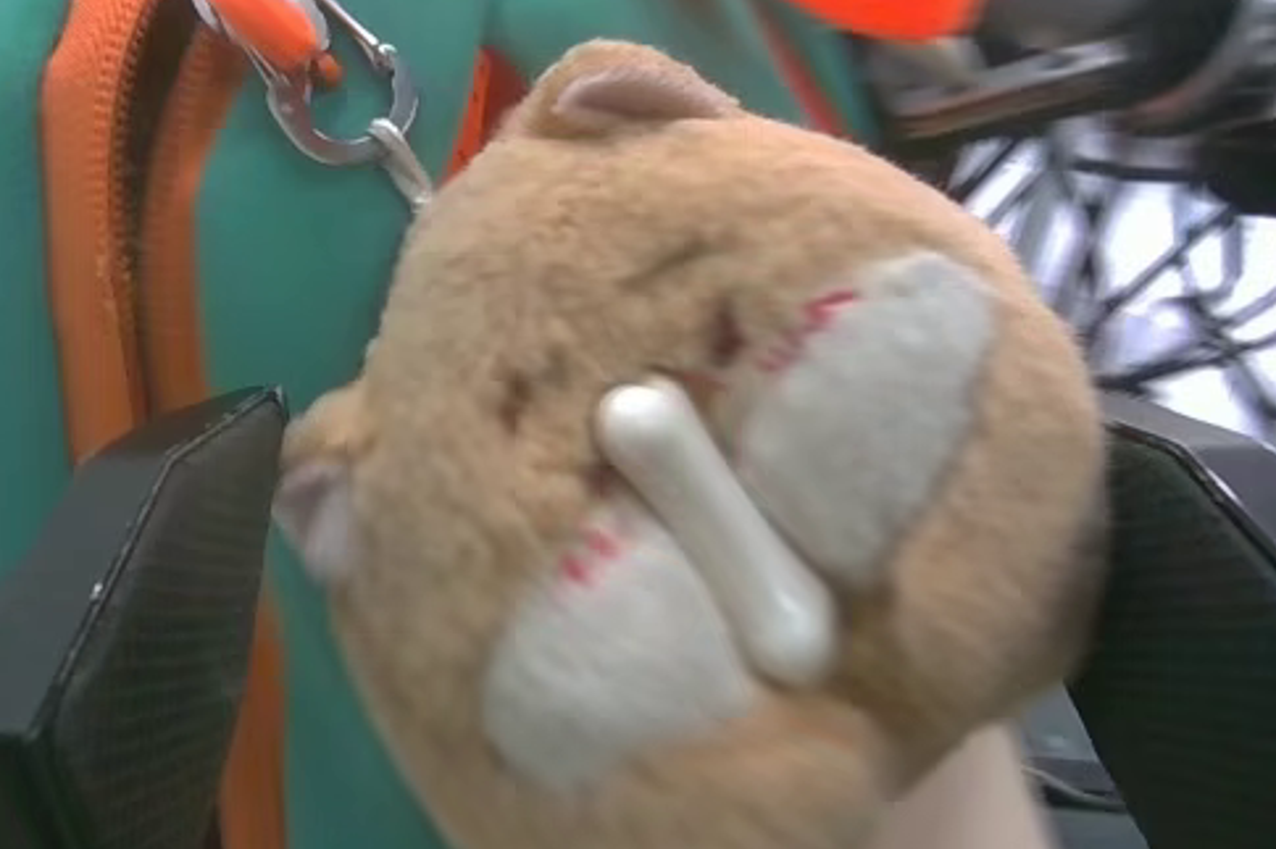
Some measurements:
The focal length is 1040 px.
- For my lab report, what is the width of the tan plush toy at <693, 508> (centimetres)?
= 6.4
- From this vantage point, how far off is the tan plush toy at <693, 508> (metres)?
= 0.079
